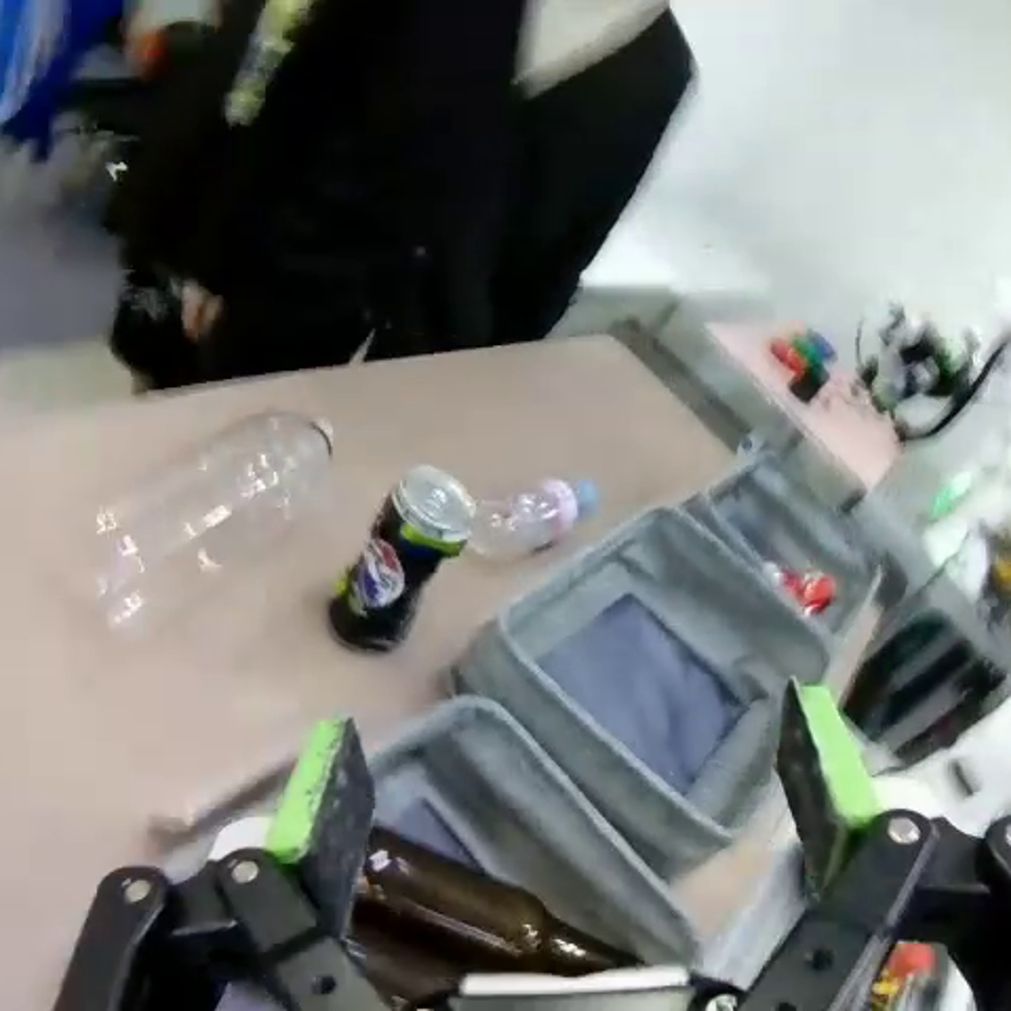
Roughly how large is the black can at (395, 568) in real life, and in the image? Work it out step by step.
Physical size ≈ 13.5 cm
Edge pixels: (347, 643), (454, 478)
Size in pixels = √((454 - 347)² + (643 - 478)²) = 197 px
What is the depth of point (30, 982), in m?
0.259
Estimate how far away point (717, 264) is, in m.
2.439
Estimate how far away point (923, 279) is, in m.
3.031
